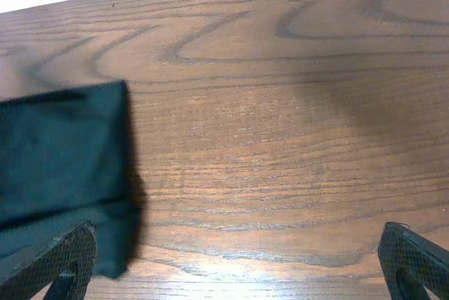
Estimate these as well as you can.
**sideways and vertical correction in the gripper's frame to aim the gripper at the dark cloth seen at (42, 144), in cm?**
You'd move 22.6 cm to the left and 7.1 cm down.

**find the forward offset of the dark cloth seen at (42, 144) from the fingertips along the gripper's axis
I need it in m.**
About 0.224 m.

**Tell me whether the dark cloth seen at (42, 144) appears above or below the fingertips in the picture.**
The dark cloth seen at (42, 144) appears above the fingertips in the picture.

